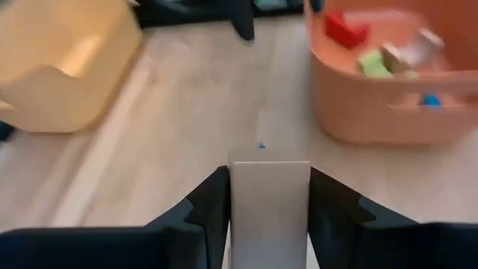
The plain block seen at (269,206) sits 2 centimeters from the gripper's fingertips.
